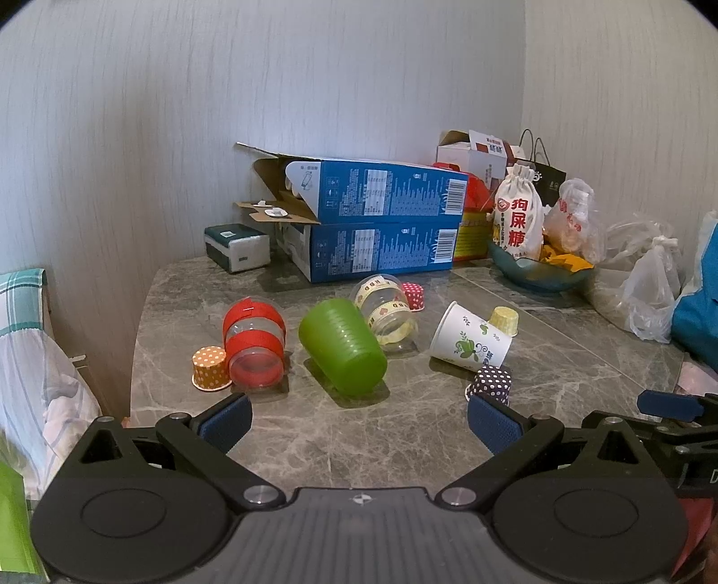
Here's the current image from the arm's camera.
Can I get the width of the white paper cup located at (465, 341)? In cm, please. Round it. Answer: My estimate is 6 cm.
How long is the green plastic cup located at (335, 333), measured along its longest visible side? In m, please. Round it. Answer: Best guess, 0.10 m.
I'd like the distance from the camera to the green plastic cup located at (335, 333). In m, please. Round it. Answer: It's roughly 0.32 m from the lens.
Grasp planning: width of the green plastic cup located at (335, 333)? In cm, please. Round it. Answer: Around 6 cm across.
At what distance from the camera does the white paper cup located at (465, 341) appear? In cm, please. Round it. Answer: 34 cm or so.
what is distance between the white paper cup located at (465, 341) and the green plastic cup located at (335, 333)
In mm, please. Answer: About 138 mm, straight-line.
